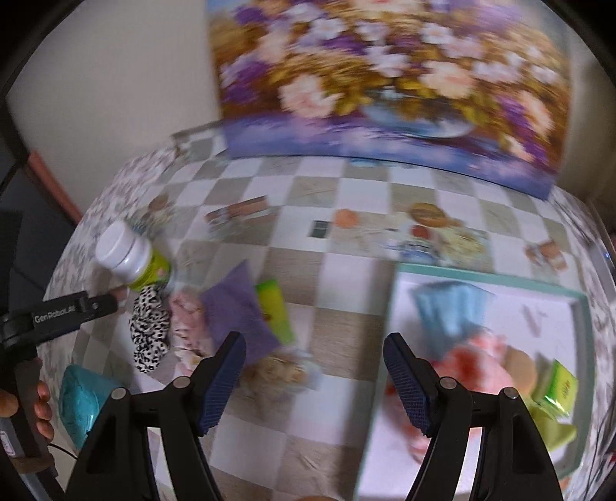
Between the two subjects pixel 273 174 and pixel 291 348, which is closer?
pixel 291 348

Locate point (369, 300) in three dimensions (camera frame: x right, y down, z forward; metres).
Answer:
(0.054, 0.027, 0.219)

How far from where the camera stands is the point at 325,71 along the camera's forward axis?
238 mm

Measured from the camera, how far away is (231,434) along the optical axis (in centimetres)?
17.1

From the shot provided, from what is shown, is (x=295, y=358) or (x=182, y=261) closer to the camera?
(x=295, y=358)

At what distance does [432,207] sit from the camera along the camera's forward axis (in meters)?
0.263

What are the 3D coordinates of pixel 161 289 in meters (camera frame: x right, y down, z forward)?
(-0.175, 0.021, 0.235)

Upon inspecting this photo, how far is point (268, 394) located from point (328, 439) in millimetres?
66

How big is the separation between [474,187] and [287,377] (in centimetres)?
35.2

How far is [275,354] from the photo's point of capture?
20.5 centimetres

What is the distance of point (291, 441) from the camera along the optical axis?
6.48 inches

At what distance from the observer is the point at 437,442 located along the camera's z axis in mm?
46

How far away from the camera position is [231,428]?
0.173 m

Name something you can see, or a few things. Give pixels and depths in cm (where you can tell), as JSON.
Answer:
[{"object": "teal-rimmed tray", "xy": [489, 276], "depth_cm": 18.2}, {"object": "blue cloth", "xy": [447, 308], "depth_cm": 17.8}, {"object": "flower painting", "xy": [385, 89], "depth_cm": 23.8}, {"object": "green packet", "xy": [562, 385]}, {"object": "orange sponge", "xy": [520, 364]}, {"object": "purple cloth", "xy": [235, 308], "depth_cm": 19.3}]

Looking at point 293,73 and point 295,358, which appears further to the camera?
point 293,73

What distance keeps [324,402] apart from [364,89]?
0.370m

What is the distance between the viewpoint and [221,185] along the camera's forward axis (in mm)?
336

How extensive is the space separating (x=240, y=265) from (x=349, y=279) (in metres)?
0.107
